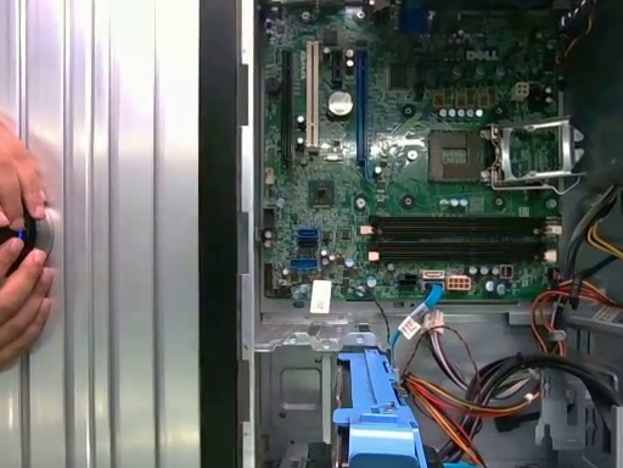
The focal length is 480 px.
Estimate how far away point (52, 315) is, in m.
0.417
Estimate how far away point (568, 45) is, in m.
0.387
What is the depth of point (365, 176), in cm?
39.3
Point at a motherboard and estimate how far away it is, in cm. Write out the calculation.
Location: (383, 204)
Edge pixels: (408, 299), (413, 21)
Size in pixels = √((413 − 408)² + (299 − 21)²) = 278 px
Actual size ≈ 22.7 cm
Depth = focal length × actual size / size in pixels = 480 × 22.7 / 278 = 39.2 cm
